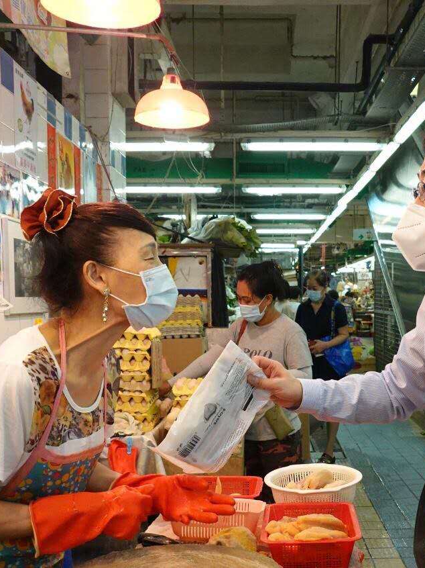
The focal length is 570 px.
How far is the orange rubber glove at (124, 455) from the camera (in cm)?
270.9
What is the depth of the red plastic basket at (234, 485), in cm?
279.7
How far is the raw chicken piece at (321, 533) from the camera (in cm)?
215.0
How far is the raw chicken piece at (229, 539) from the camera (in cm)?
222.5
